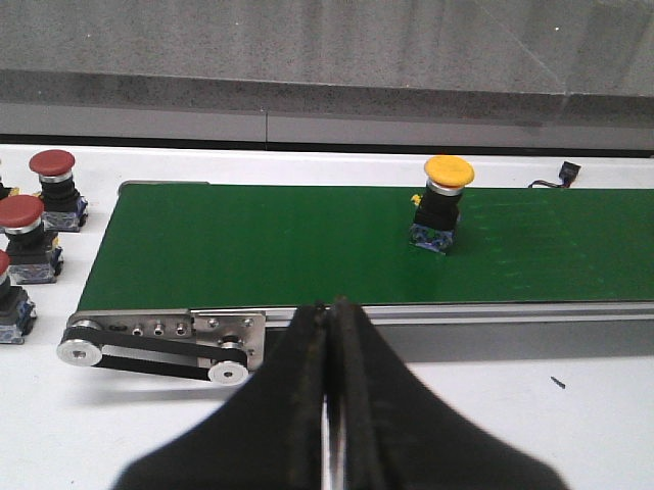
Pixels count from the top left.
The range from the camera to the surface at (55, 244) is 45 centimetres.
The surface at (600, 102) appears at a camera distance of 65 centimetres.
The straight-line distance between the surface at (242, 30) and the surface at (600, 102) is 49 centimetres.
The surface at (316, 390) and the surface at (96, 231) are 49 centimetres apart.
Of the two, the surface at (118, 376) and the surface at (96, 231), the farther is the surface at (96, 231).
Measured from the camera, the surface at (510, 67) is 69 centimetres away.
